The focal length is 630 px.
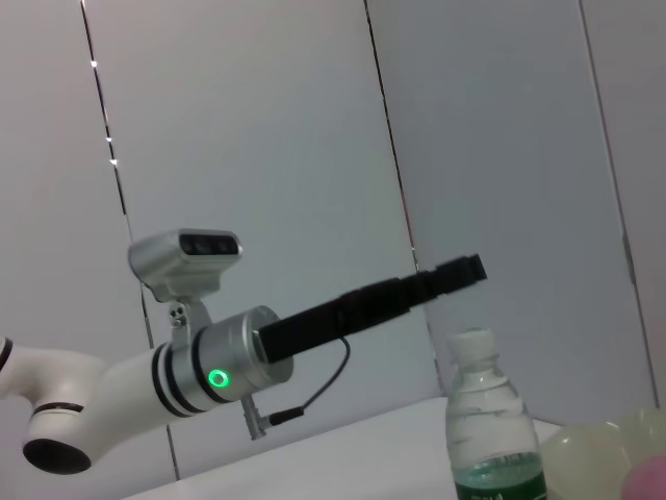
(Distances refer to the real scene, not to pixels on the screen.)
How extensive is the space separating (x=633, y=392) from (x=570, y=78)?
317 mm

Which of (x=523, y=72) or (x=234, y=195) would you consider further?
(x=234, y=195)

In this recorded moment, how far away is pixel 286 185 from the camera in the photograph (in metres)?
0.909

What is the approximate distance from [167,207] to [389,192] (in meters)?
0.333

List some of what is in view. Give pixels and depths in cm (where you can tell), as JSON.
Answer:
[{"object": "clear bottle", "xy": [489, 438]}, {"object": "pale green fruit plate", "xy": [588, 453], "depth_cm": 54.7}, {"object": "pink peach", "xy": [650, 484], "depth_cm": 45.7}]

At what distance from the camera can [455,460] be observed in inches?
16.93

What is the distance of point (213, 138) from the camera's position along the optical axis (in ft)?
2.870

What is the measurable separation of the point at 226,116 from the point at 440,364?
0.487 m

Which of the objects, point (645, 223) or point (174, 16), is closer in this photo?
point (645, 223)

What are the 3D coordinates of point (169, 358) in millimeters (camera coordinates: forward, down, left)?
(478, 81, 129)

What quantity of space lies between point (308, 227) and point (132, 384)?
0.467m

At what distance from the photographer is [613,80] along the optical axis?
582 millimetres

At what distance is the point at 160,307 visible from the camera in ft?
2.765

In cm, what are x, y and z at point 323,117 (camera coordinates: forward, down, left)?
(93.5, -19.9, 2.5)

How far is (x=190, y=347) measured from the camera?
18.57 inches

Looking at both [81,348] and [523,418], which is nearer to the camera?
[523,418]

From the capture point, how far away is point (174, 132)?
2.807 feet

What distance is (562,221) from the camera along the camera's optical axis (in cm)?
67.5
